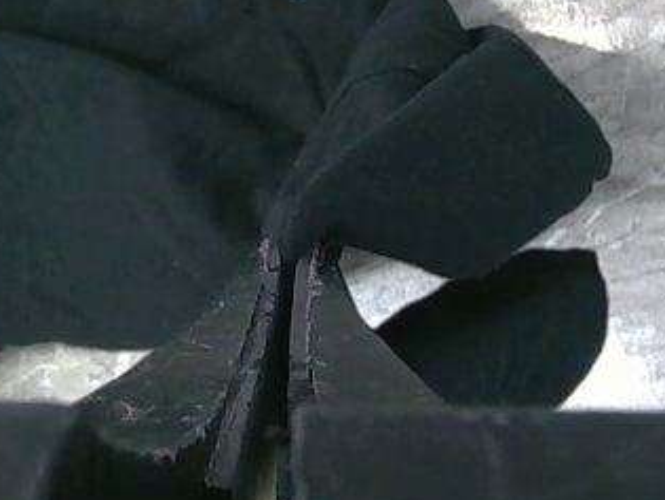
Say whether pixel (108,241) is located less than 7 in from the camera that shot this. No
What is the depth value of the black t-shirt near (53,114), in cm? Approximately 37.0 cm.
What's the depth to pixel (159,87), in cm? It's about 34.1 cm away.
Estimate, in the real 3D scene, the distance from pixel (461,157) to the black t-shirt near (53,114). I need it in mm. It's about 254 mm.
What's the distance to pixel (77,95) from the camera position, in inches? Pixel (77,95) sits about 14.2 in away.
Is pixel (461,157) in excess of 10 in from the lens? No
